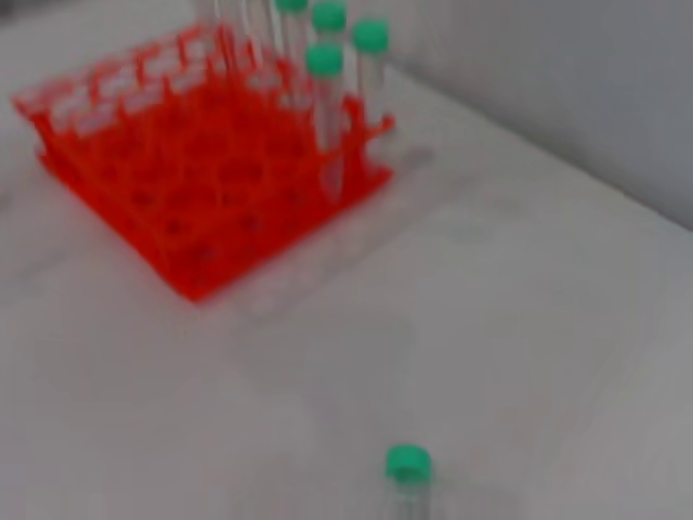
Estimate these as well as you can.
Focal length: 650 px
how far pixel <403, 295> from pixel <466, 246>
(Unit: m) No need to be exact. Leave out the unit. Answer: 0.06
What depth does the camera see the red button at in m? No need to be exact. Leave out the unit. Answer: not visible
what depth is pixel <13, 53> at
(Unit: m) No need to be exact. Leave out the unit. Answer: 0.59
Point to a loose tube. Answer: <408, 483>
